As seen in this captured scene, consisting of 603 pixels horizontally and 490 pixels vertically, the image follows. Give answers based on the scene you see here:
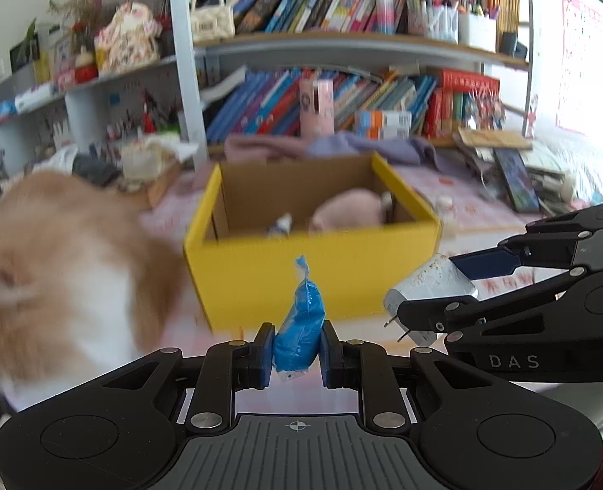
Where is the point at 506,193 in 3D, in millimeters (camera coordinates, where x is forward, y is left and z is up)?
(563, -443, 115)

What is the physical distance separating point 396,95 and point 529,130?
433 mm

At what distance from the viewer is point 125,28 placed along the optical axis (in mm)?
526

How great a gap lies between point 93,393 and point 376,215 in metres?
0.36

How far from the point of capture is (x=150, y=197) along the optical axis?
0.57 metres

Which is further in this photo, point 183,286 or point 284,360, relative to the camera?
point 183,286

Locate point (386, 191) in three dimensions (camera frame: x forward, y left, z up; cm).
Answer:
(40.5, -11.4, 7.2)

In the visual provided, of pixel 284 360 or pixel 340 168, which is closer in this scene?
pixel 284 360

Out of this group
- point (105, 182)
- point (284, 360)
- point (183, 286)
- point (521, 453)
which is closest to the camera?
point (521, 453)

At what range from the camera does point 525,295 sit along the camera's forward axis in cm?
10.2

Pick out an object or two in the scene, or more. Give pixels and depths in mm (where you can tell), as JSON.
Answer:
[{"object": "adapter", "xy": [428, 295]}, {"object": "pale pink plush toy", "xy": [350, 214], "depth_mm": 392}, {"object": "small blue plastic packet", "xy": [300, 329], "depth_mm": 133}]

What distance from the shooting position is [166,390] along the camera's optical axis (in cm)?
7.2

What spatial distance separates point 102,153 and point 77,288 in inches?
33.69

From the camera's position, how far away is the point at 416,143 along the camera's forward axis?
71.7cm

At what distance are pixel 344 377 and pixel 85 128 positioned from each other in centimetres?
105.6

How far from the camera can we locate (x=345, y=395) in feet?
0.92

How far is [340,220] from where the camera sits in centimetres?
40.0

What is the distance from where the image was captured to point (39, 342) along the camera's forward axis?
15.1 centimetres
